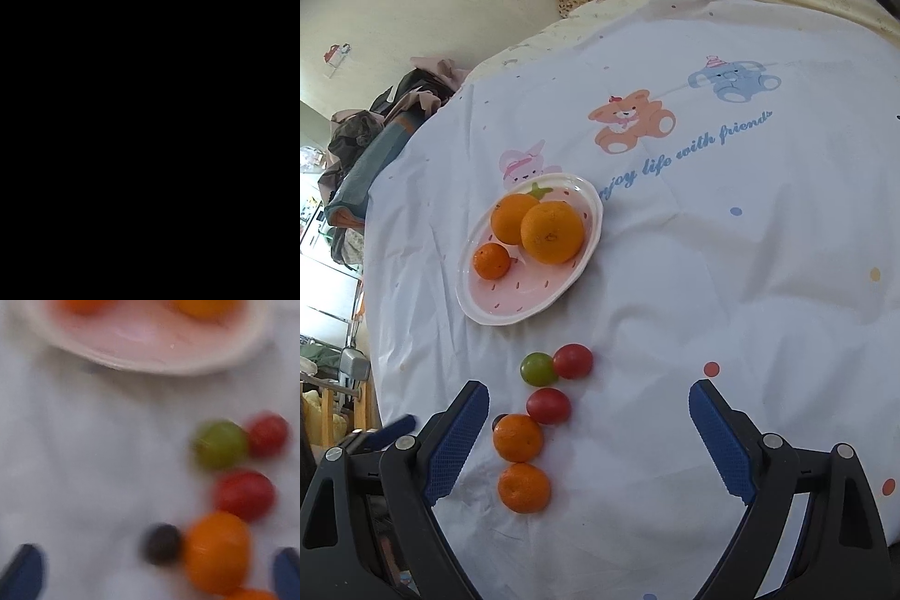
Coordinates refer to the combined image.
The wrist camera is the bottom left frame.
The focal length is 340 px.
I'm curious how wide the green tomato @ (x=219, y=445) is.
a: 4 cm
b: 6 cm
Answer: a
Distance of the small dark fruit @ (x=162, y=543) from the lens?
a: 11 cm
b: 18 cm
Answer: b
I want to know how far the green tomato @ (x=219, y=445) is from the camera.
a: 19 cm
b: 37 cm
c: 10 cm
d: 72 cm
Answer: a
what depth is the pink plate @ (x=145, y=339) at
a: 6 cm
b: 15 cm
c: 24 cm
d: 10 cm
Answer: c
